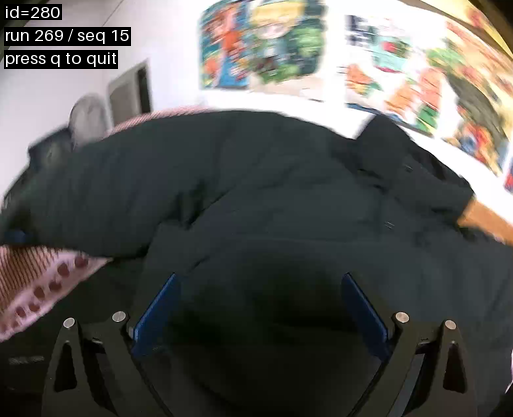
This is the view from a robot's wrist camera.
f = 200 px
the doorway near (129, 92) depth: 99 cm.
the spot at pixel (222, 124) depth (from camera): 27 cm.
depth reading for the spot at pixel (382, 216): 23 cm.
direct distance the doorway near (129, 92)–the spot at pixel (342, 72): 129 cm.
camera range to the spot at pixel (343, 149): 29 cm.
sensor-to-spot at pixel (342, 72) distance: 42 cm.
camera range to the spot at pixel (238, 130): 27 cm.
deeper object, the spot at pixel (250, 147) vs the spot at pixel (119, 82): The spot at pixel (119, 82).
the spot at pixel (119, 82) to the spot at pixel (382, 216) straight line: 168 cm.
